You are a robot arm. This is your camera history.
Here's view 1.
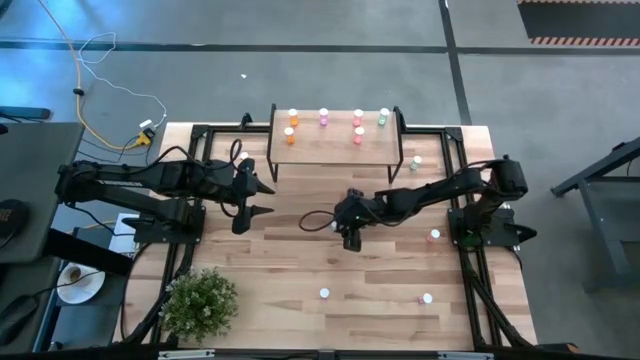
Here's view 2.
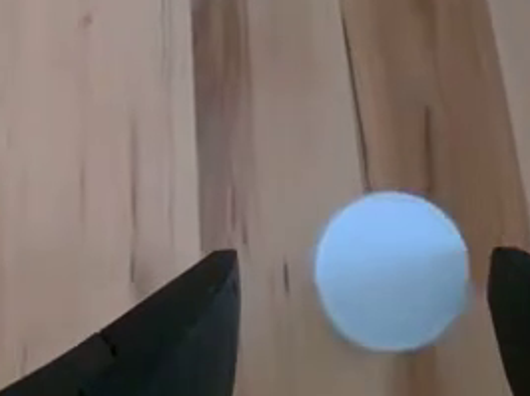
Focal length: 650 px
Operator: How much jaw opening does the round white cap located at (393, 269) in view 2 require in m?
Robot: 0.026 meters
